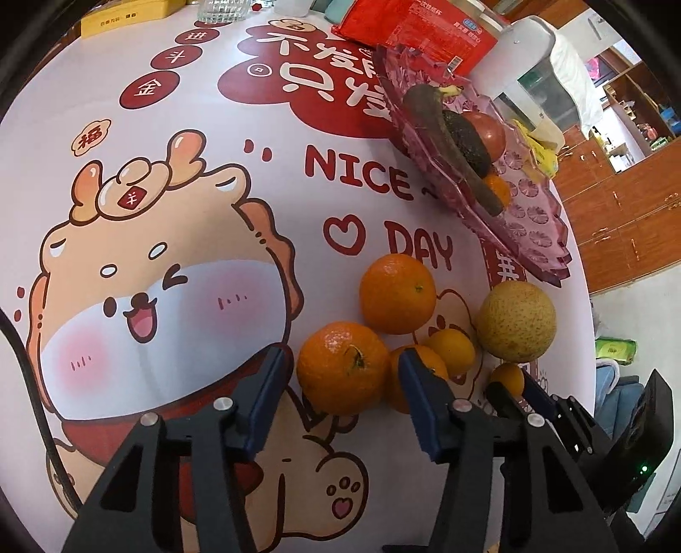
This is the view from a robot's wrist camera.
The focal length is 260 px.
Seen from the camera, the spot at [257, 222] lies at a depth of 0.143 metres.
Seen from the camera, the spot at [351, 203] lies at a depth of 0.174 metres.
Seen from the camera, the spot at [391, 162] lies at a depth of 0.205 metres.
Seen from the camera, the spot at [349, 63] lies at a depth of 0.242 metres.
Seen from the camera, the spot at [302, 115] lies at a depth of 0.181 metres.
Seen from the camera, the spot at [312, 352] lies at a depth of 0.110 metres.
